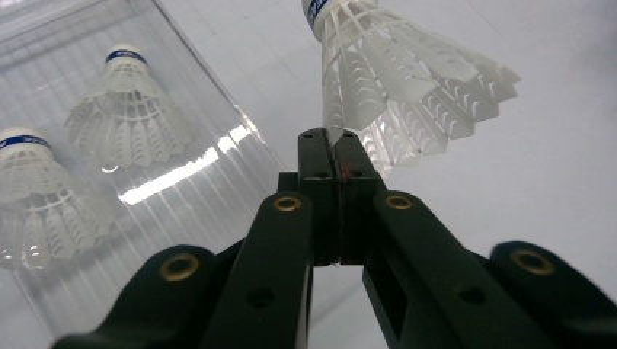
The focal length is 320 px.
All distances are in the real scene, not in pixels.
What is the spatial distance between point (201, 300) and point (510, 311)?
0.169ft

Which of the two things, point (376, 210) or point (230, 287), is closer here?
point (230, 287)

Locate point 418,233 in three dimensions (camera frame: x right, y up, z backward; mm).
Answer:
(24, -13, -69)

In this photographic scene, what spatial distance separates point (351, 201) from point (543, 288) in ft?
0.150

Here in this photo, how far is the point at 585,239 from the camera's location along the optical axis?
34.6 cm

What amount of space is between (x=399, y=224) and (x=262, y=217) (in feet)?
0.104

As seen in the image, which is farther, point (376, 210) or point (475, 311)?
point (376, 210)

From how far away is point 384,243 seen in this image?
7.4 centimetres

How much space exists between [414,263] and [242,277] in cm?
3.2

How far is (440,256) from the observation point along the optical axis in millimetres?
62

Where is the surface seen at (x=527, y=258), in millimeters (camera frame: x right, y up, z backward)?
(45, -17, -64)

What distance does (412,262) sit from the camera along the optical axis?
0.198ft

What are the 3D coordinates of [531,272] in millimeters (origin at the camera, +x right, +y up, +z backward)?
(42, -19, -60)

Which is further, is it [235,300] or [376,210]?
[376,210]

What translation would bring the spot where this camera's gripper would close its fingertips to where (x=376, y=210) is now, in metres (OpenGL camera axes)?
(0.012, -0.013, 0.029)

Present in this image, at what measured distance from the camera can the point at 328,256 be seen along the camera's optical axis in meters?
0.092

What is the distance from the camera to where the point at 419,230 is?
70 millimetres

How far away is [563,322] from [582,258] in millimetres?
391

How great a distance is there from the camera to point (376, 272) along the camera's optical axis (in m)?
0.084

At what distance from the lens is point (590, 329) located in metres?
0.049

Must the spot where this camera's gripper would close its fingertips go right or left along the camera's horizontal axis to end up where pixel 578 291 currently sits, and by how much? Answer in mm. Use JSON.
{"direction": "right", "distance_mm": 43}

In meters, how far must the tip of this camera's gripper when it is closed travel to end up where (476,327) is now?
0.070

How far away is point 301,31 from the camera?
34.8 cm

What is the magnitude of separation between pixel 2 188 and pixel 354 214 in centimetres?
25.3
